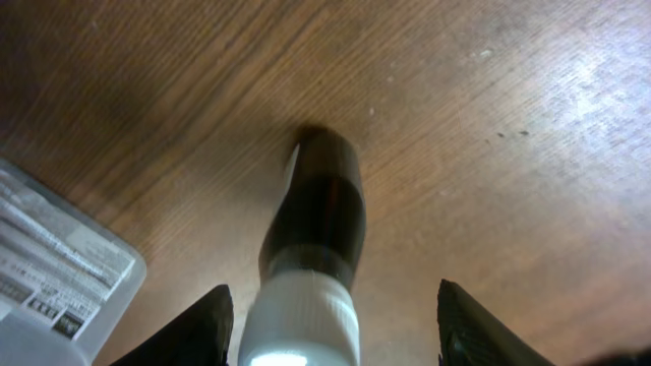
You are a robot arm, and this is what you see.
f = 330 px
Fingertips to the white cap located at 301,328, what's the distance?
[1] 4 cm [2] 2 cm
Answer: 2
